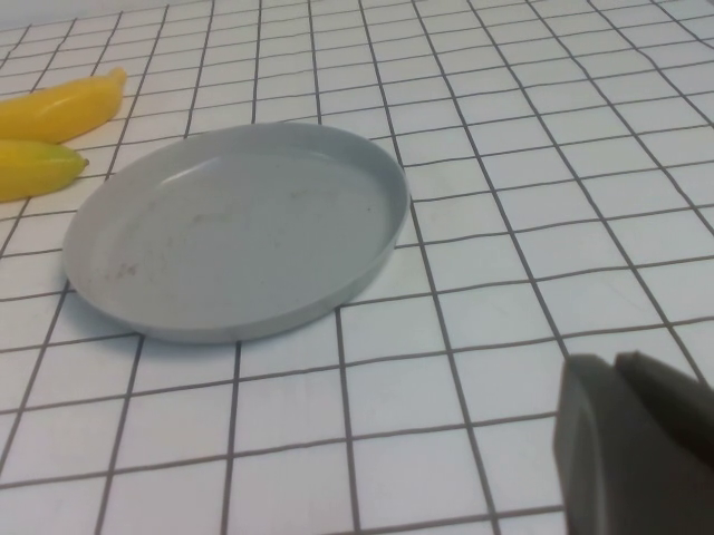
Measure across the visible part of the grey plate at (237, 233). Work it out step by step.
True span ≈ 18.7 cm
Edge pixels: (66, 268), (407, 200)
Apparent span = √((407 − 66)² + (268 − 200)²) = 348 px
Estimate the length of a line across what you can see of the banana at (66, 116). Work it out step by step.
True span ≈ 3.7 cm
Edge pixels: (57, 86), (72, 137)
Apparent span = √((72 − 57)² + (137 − 86)²) = 53 px
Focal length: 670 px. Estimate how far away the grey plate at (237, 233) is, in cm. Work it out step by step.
Depth = focal length × true span / apparent span = 670 × 18.7 / 348 = 36.0 cm
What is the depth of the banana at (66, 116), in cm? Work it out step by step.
Depth = focal length × true span / apparent span = 670 × 3.7 / 53 = 46.8 cm
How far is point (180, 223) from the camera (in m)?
0.40
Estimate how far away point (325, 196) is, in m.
0.41
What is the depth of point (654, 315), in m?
0.31
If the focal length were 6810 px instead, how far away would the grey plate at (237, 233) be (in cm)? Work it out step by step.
Depth = focal length × true span / apparent span = 6810 × 18.7 / 348 = 365.9 cm
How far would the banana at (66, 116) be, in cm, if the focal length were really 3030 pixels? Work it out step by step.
Depth = focal length × true span / apparent span = 3030 × 3.7 / 53 = 211.5 cm
